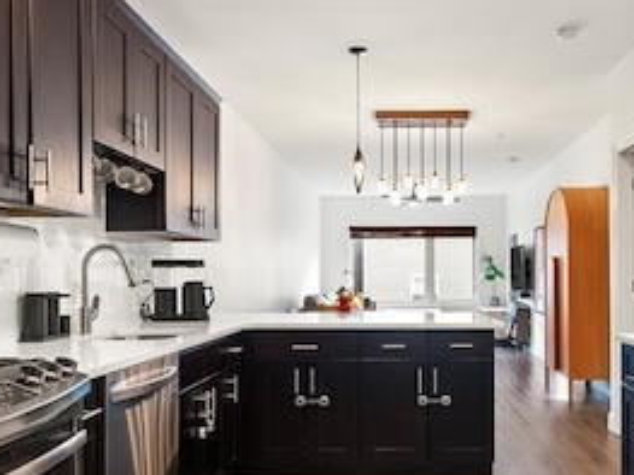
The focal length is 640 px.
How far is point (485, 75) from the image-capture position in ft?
15.2

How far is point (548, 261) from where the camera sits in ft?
22.1

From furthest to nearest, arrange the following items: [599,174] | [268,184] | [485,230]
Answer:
[485,230] > [268,184] > [599,174]

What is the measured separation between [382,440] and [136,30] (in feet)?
8.56

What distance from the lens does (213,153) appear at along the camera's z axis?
15.7 ft

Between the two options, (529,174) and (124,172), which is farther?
(529,174)

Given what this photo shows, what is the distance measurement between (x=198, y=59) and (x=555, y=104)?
9.68 feet

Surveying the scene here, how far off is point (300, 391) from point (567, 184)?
192 inches

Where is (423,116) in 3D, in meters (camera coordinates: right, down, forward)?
(1.00, -1.08, 5.80)

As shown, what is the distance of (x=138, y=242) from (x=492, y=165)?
18.1ft

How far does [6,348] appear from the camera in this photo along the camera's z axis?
8.26ft

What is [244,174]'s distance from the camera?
634 centimetres

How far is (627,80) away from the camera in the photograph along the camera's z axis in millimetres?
4209

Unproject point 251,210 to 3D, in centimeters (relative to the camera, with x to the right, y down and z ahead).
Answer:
(-61, -25, 662)

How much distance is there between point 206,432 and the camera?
3077 millimetres

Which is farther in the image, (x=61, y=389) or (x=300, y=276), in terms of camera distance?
(x=300, y=276)

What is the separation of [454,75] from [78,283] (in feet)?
9.49

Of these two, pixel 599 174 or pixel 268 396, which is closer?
pixel 268 396

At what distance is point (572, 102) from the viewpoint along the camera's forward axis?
5266 millimetres

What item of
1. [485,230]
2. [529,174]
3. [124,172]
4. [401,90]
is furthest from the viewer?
[485,230]

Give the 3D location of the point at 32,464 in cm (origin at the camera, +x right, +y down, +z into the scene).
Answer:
(-63, 52, 152)

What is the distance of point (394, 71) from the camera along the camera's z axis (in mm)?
4580

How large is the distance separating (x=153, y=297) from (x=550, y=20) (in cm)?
286
